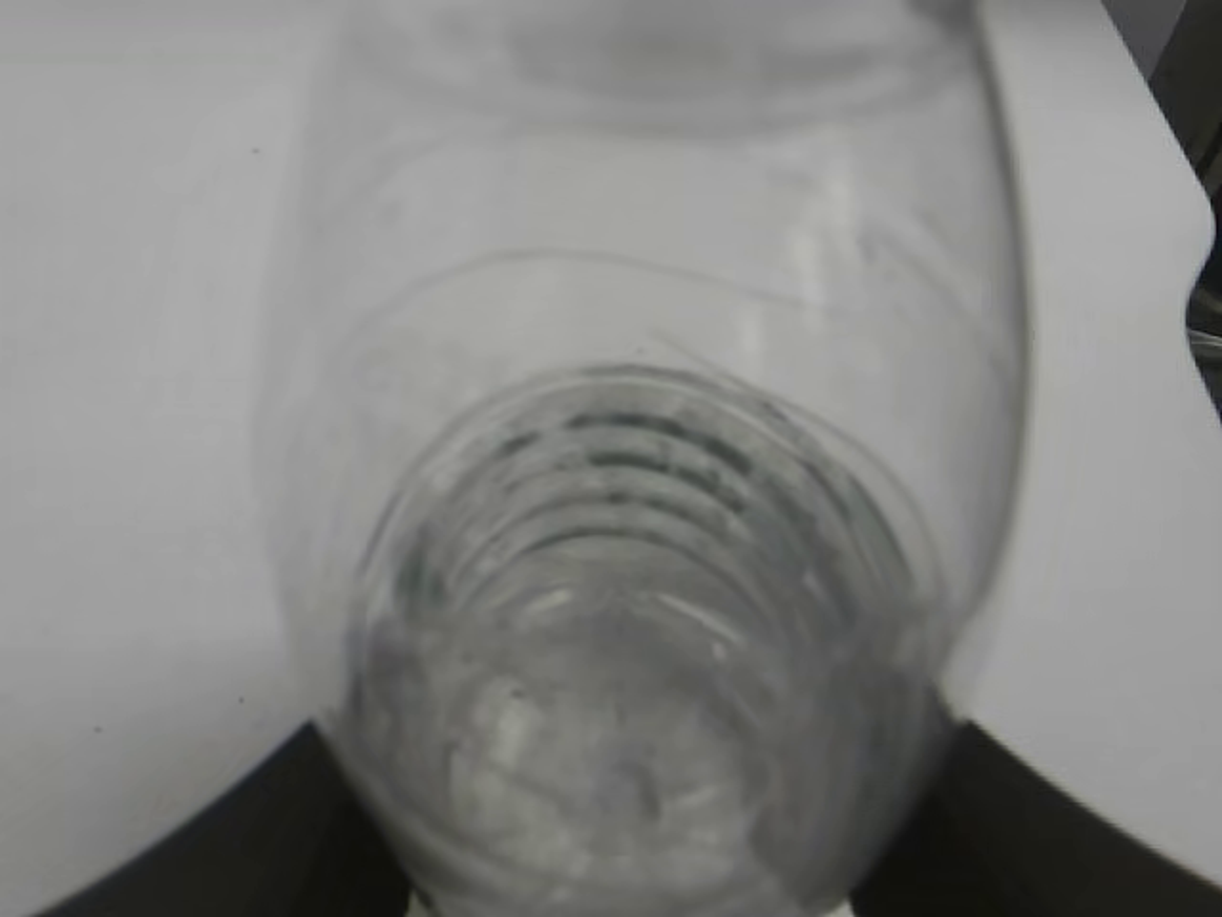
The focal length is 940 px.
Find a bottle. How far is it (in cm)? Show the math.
Location: (642, 402)
Opposite edges: (258, 458), (1014, 458)
Size in the image = 1014 - 258 = 756 px
Real size ~ 15.8 cm
Distance = focal length * real size / size in the image = 940 * 15.8 / 756 = 19.6 cm
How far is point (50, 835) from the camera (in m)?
0.151
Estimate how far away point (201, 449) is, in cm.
20.0
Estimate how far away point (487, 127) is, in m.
0.284
